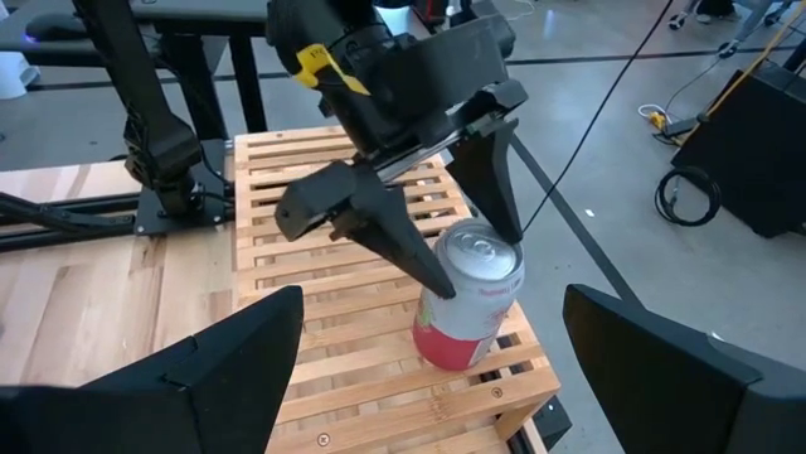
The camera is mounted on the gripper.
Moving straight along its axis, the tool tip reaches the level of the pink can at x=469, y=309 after 5.6 in.
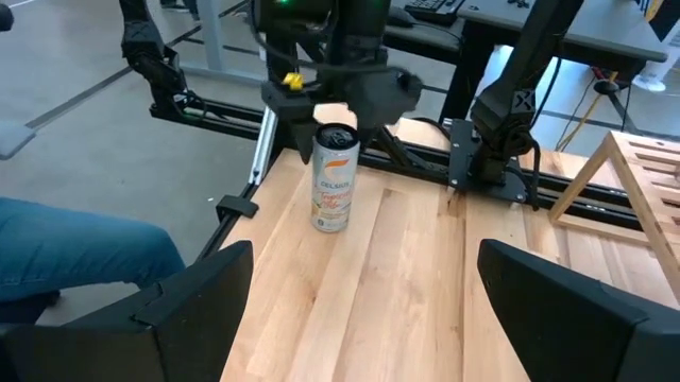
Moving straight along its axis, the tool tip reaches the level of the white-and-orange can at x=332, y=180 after 12.4 in.
